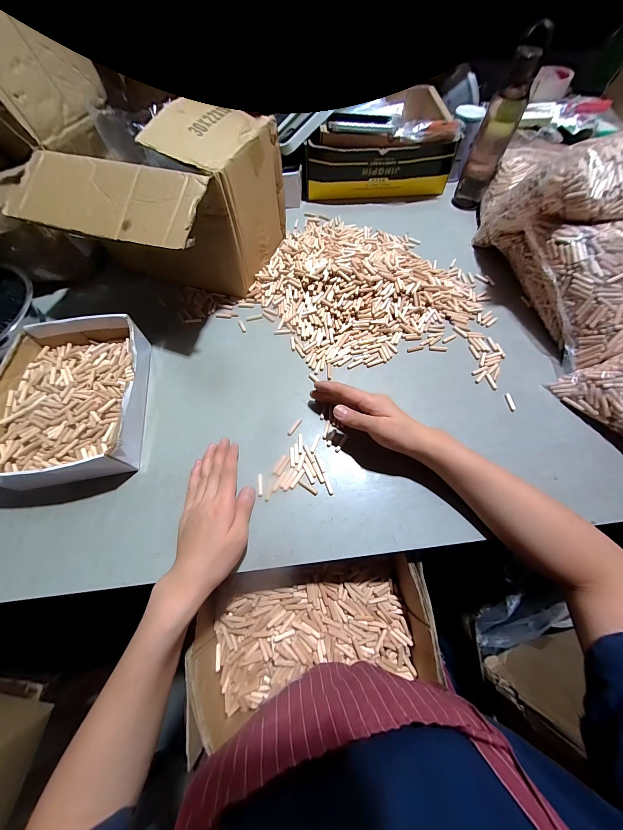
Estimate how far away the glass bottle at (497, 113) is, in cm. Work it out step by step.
Endpoints: (546, 18), (462, 208)
Physical size ≈ 41.5 cm
Size in pixels = sqrt((546 - 462)^2 + (208 - 18)^2) = 208 px
Focal length ≈ 270 px
Depth = focal length * physical size / size in pixels = 270 * 41.5 / 208 = 53.9 cm
